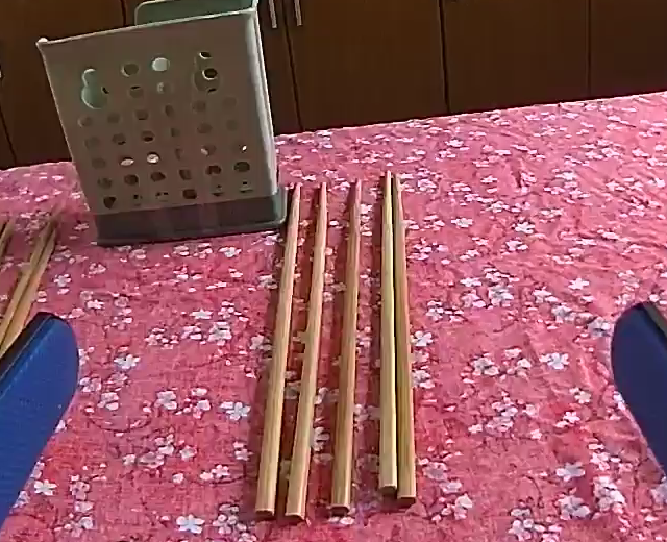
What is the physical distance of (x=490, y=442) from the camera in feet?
0.84

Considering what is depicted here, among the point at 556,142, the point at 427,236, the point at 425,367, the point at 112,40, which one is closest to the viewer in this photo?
the point at 425,367

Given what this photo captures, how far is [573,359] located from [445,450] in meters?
0.08

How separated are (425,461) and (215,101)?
0.23 m

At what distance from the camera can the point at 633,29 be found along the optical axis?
1527 millimetres

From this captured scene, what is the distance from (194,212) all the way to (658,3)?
1605mm

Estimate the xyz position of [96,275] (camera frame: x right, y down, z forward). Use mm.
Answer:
(-149, 7, 388)

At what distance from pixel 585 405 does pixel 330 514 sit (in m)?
0.12

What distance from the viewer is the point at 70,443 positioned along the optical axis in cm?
27.3

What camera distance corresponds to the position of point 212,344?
325mm

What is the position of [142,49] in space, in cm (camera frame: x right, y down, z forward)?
(-10.9, -12.1, 33.6)

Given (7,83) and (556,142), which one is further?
(7,83)

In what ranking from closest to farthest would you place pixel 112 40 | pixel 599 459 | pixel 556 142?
pixel 599 459 → pixel 112 40 → pixel 556 142

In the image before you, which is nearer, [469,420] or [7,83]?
[469,420]

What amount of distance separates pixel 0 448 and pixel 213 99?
302 mm

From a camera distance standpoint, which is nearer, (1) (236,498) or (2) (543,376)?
(1) (236,498)

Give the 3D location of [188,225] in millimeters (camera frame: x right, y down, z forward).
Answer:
(-94, -28, 409)

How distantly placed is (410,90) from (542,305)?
4.358ft

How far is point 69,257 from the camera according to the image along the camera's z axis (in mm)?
406

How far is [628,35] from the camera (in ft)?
5.03

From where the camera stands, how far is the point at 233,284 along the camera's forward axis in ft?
1.21

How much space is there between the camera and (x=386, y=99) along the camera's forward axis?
1565 mm

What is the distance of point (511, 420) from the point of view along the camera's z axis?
0.26m
